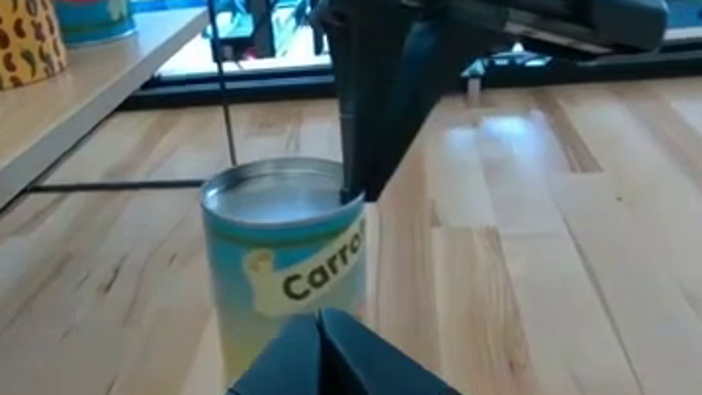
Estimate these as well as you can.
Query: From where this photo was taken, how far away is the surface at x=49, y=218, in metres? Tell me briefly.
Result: Close to 0.495 m.
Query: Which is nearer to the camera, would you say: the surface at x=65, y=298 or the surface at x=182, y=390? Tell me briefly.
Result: The nearer one is the surface at x=182, y=390.
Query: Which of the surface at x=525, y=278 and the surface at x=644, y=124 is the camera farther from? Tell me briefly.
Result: The surface at x=644, y=124 is further away.
